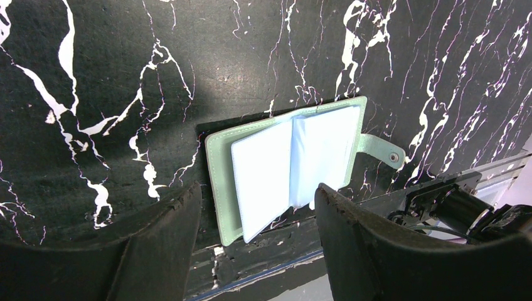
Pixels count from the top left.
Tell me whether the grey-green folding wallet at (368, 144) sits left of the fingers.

No.

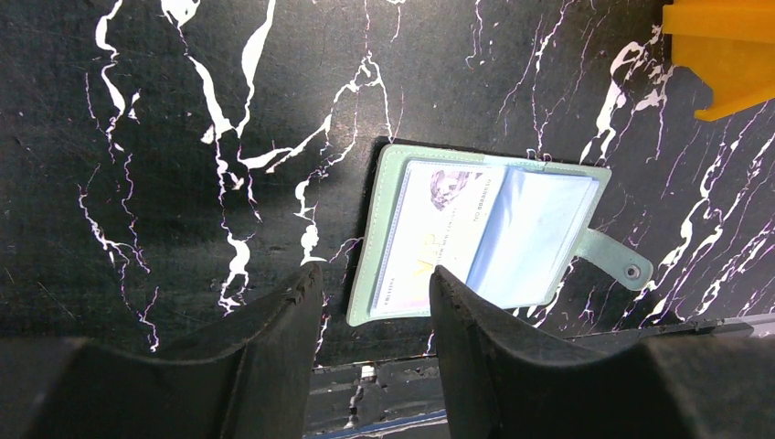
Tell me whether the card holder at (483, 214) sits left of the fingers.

No.

